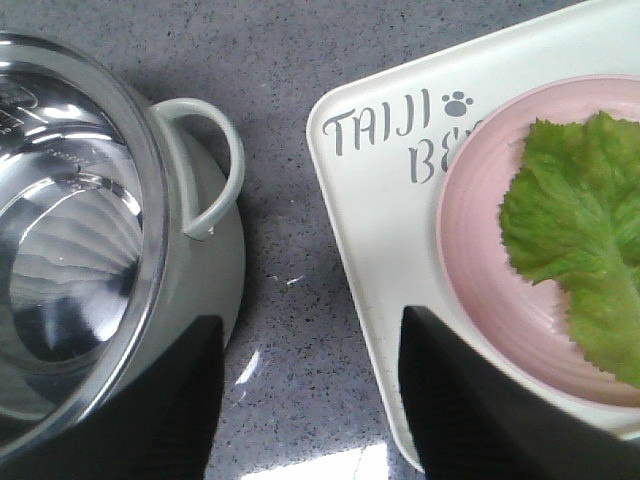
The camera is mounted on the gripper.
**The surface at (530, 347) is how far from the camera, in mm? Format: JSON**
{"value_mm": 309}

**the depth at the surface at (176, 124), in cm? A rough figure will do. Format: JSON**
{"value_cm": 26}

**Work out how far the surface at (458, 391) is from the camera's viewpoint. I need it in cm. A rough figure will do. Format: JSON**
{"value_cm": 8}

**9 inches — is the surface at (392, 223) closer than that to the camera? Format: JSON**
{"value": false}

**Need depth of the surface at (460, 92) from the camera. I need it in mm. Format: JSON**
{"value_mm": 356}

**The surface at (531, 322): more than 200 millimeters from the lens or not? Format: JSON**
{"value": true}

